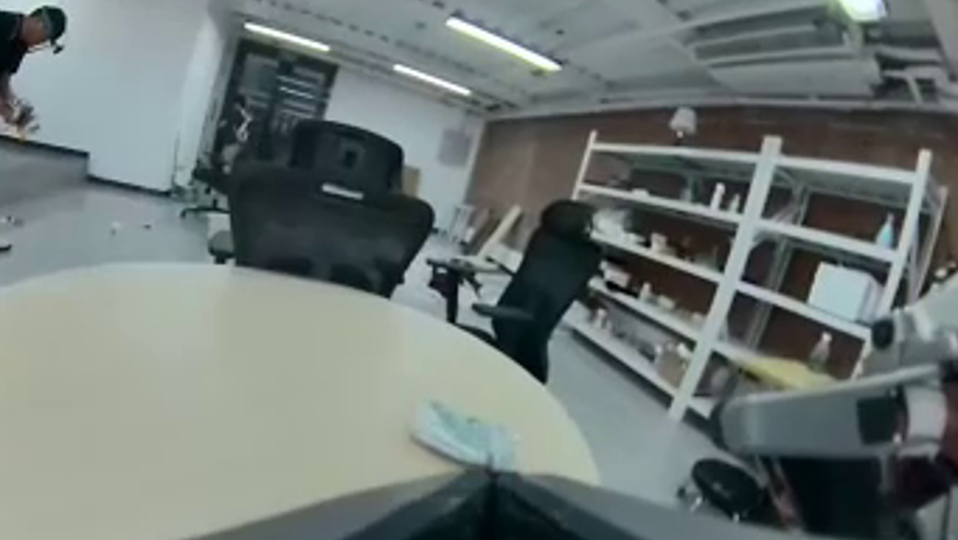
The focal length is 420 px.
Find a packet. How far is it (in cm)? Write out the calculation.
Location: (464, 437)
Endpoints: (417, 419), (515, 460)
Apparent size = sqrt((515 - 417)^2 + (460 - 419)^2) = 106 px
True size ≈ 12.9 cm
Depth = focal length * true size / apparent size = 420 * 12.9 / 106 = 51.1 cm
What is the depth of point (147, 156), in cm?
410.9
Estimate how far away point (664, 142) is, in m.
3.945
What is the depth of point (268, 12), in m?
4.551
